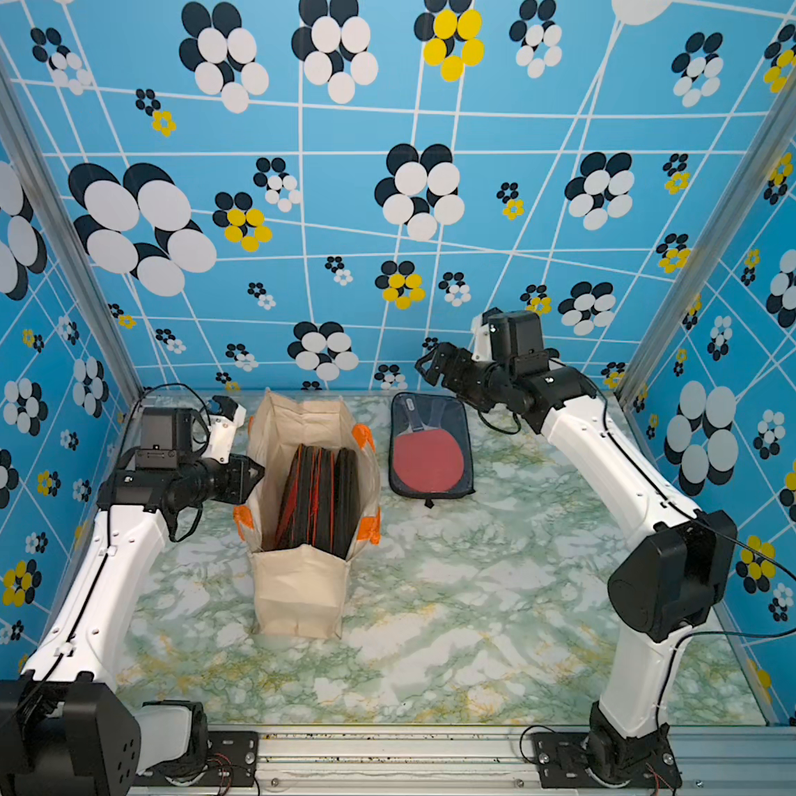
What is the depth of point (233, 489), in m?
0.708
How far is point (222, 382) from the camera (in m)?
1.258
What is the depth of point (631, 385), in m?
1.211
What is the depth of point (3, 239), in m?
0.804
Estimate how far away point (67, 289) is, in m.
0.992
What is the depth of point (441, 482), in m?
1.045
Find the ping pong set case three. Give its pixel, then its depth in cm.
(322, 460), 90.1 cm
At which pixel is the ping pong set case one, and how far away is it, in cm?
(430, 458), 108.0 cm
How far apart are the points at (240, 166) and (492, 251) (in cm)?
48.8
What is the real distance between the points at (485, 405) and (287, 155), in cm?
53.5
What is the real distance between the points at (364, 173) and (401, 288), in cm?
24.6
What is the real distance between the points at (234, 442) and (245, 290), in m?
0.474
